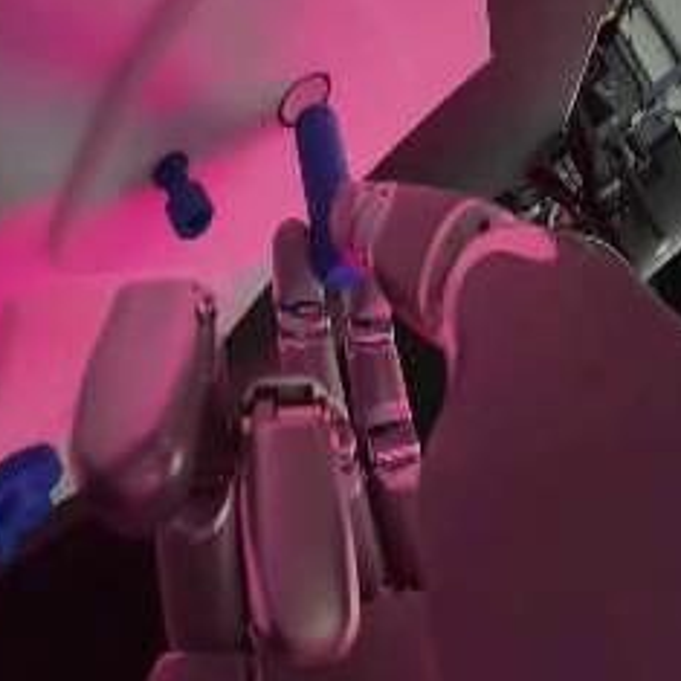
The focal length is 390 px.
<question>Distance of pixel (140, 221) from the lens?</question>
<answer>13.1 cm</answer>
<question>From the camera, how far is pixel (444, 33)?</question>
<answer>15.9 cm</answer>
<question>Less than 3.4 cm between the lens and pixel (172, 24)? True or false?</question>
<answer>false</answer>
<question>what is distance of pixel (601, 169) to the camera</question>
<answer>45.2 cm</answer>
